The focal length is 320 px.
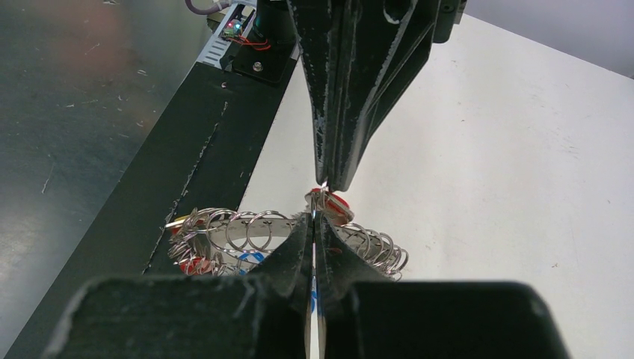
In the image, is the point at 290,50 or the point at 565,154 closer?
the point at 290,50

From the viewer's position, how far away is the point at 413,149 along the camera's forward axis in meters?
0.455

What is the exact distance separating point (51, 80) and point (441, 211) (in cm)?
50.4

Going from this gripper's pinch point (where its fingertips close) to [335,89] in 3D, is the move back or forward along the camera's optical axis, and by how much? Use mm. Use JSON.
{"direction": "back", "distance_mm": 27}

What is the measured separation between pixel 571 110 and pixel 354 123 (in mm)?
647

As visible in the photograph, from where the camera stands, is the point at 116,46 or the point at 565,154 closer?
the point at 116,46

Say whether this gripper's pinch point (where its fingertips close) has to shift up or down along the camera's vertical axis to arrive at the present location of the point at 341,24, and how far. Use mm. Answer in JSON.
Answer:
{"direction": "up", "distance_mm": 72}

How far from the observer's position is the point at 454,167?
45.7 cm

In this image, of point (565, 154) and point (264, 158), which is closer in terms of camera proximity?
point (264, 158)

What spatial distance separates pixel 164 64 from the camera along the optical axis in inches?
16.83

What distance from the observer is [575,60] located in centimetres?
66.2

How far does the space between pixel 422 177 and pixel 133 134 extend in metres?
0.364

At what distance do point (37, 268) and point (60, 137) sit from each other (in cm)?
14.4

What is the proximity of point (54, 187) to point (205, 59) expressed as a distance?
0.241 m

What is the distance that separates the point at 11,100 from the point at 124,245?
0.720 ft

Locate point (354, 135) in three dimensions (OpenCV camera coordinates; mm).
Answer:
(15, -19, 131)

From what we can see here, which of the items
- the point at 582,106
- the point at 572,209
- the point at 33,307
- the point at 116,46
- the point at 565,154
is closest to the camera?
the point at 33,307

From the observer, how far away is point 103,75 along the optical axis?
1.309ft

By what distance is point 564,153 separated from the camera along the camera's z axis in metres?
0.524

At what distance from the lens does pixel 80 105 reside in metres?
0.374

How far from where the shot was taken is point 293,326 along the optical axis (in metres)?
0.050

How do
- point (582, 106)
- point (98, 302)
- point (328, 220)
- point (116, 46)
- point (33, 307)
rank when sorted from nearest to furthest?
point (98, 302) < point (328, 220) < point (33, 307) < point (116, 46) < point (582, 106)

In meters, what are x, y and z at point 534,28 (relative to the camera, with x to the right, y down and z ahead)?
(0.469, -0.332, 0.691)

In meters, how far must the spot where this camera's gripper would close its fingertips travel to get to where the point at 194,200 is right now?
0.244

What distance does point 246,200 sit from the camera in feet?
1.201

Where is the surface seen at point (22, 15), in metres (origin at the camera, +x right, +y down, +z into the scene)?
(-0.378, -0.214, 0.412)

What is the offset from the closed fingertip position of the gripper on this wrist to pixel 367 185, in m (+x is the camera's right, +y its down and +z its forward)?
(0.064, -0.013, 0.260)
